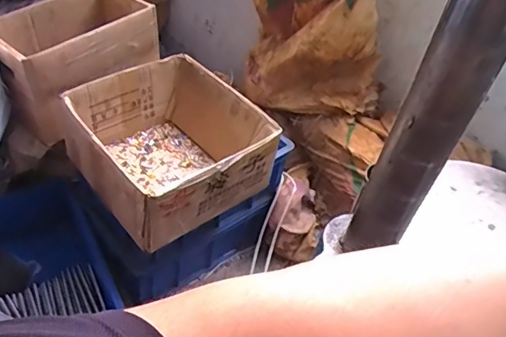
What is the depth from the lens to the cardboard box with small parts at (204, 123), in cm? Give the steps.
Edges: (95, 194), (253, 103)
Actual span across the line of sight ≈ 34.1 cm
Span in the image = sqrt((253 - 95)^2 + (194 - 103)^2) = 182 px
Focal length ≈ 480 px
Depth = focal length * actual span / span in the image = 480 * 34.1 / 182 = 89.9 cm
